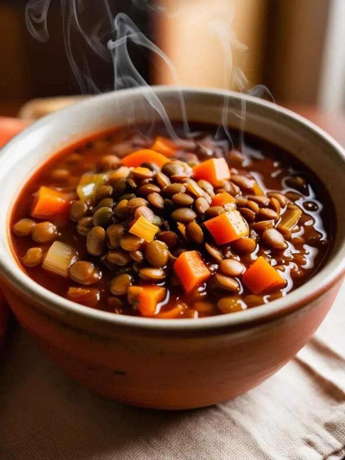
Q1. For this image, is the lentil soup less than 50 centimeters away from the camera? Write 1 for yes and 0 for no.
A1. 1

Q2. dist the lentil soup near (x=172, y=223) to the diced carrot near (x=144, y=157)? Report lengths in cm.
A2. 5.1

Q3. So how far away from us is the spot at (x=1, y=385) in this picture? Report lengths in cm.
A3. 30.9

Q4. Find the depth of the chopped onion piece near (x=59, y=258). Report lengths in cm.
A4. 30.3

